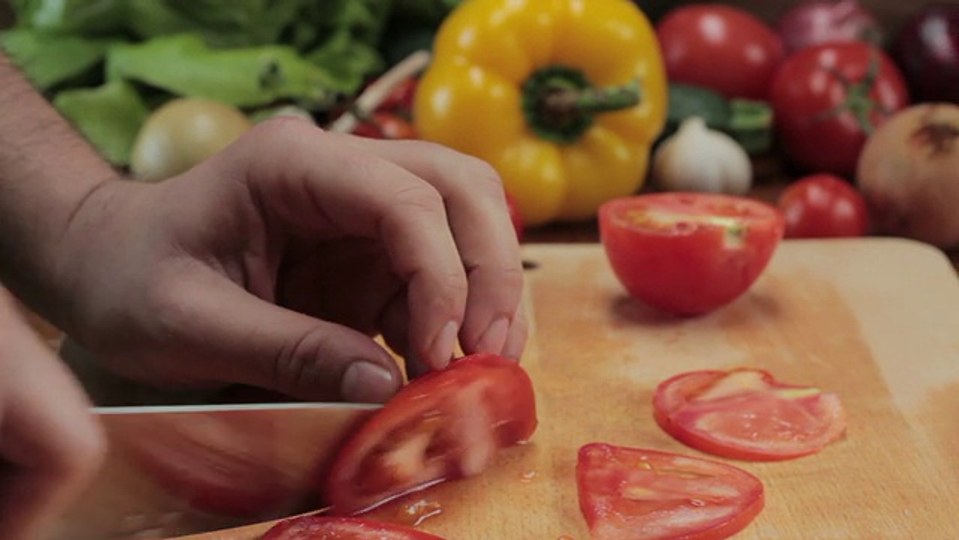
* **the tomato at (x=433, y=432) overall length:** 63 mm
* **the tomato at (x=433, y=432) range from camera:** 518 mm
